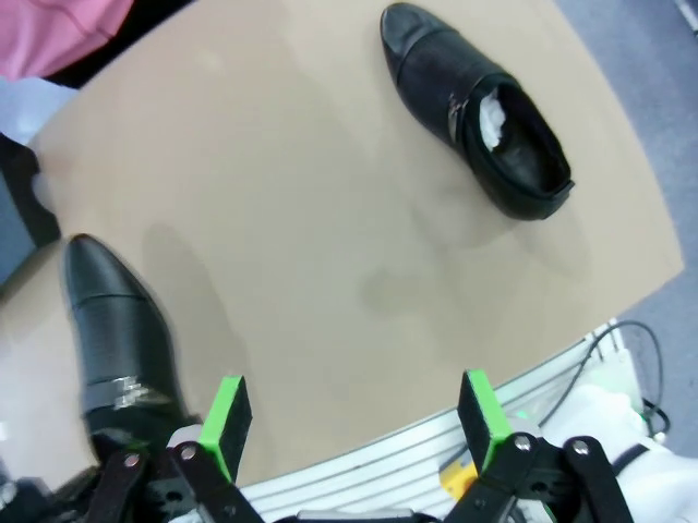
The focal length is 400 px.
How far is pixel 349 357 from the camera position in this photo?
417 millimetres

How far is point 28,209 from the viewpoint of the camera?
404mm

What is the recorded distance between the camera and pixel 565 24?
1.197 ft

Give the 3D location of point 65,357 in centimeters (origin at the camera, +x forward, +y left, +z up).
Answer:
(46.6, 41.4, -13.0)

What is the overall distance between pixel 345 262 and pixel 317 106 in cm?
17.3

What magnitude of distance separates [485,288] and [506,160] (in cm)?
13.5

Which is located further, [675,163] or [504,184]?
[675,163]

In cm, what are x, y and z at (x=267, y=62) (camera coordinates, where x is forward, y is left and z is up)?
(41.0, 9.4, 23.9)

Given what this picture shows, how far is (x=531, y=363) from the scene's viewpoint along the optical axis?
0.396 m

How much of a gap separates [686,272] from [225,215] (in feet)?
5.237

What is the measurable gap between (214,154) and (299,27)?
18.1 cm

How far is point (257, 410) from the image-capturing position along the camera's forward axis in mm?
433

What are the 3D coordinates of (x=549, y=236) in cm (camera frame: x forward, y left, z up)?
(38.6, -21.4, 3.4)

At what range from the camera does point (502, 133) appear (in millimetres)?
333

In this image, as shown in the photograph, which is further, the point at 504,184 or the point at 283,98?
the point at 283,98

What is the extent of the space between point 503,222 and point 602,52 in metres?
1.342

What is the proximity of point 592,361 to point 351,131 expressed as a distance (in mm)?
471

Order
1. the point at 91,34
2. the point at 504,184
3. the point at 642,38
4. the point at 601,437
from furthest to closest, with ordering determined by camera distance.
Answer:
the point at 642,38 → the point at 91,34 → the point at 601,437 → the point at 504,184

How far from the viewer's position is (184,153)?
0.427m

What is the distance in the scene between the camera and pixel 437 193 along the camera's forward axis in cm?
39.7

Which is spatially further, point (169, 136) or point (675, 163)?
point (675, 163)

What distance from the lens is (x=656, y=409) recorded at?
463mm

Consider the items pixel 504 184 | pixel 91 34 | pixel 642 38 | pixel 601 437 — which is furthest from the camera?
pixel 642 38
